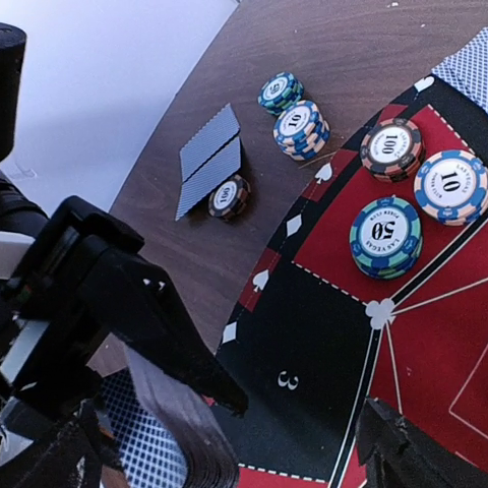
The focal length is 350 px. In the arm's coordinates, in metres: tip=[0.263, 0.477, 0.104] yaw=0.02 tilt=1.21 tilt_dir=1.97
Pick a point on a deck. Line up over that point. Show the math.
Deck: at (185, 438)
Going straight down, the gripper lands at: (231, 425)
Gap right in the image: about -0.011 m
Gap up in the image: about -0.004 m
Image right, in the arm's axes = (cos(yaw), sin(yaw)) = (cos(0.02), sin(0.02)) = (1.000, 0.020)
Image up, in the arm's axes = (-sin(yaw), cos(yaw)) = (-0.020, 1.000)
Move = gap right * image right + gap up * image up = -0.011 * (1.000, 0.020) + (-0.004) * (-0.020, 1.000) = (-0.011, -0.004) m
Goal = tip + move = (0.263, 0.477) + (-0.011, -0.004) = (0.252, 0.473) m
Length of the move = sqrt((-0.011)^2 + (-0.004)^2) = 0.012 m
Lined up already (within 0.02 m)? 0.012 < 0.02, so yes
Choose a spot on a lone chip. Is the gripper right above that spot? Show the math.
Lone chip: at (228, 196)
Going straight down, the gripper lands at: (231, 425)
Gap right in the image: about -0.067 m
Gap up in the image: about 0.186 m
Image right, in the arm's axes = (cos(yaw), sin(yaw)) = (cos(0.02), sin(0.02)) = (1.000, 0.020)
Image up, in the arm's axes = (-sin(yaw), cos(yaw)) = (-0.020, 1.000)
Move = gap right * image right + gap up * image up = -0.067 * (1.000, 0.020) + 0.186 * (-0.020, 1.000) = (-0.071, 0.185) m
Goal = tip + move = (0.263, 0.477) + (-0.071, 0.185) = (0.192, 0.662) m
Length of the move = sqrt((-0.071)^2 + 0.185^2) = 0.198 m
Lined up (within 0.02 m)? 0.198 >= 0.02, so no
